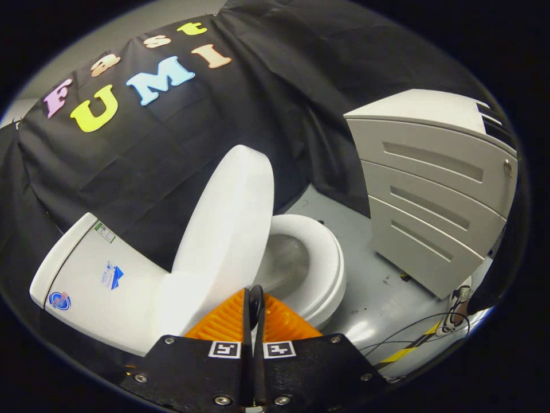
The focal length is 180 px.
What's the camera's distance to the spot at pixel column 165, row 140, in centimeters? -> 84.7 centimeters
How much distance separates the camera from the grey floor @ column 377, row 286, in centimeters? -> 57.4 centimeters
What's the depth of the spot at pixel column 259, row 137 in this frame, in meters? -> 1.090 meters
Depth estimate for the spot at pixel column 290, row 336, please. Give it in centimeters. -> 8.0 centimeters
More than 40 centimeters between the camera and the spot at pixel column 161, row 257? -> Yes
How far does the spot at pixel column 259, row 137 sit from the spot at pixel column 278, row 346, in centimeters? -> 117.9 centimeters
